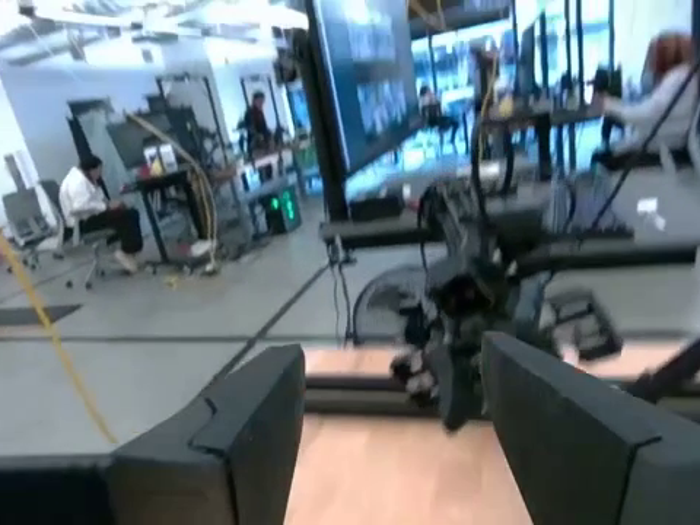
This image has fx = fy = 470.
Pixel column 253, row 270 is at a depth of 13.3 ft.
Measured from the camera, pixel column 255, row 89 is 16.8 ft away.
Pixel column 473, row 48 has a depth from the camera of 14.0 ft.
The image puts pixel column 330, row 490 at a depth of 1.7 ft.
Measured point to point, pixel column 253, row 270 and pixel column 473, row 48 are 9.2 ft apart.
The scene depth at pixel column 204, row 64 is 16.6 ft.
